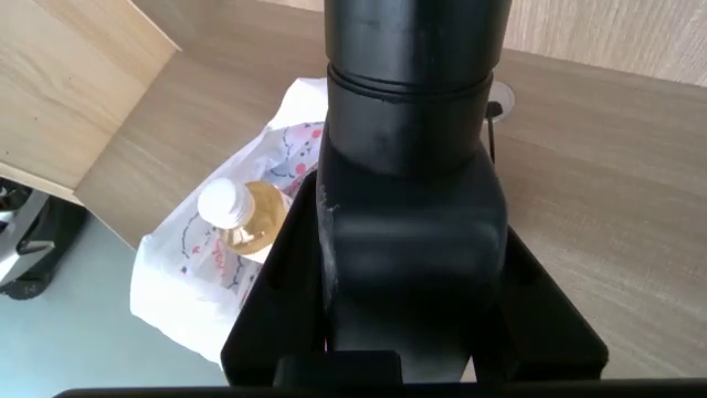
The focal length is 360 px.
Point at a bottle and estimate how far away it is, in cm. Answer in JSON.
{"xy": [244, 209], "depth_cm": 28.4}
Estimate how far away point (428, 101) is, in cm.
6.3
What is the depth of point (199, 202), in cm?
28.2
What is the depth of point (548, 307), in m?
0.077
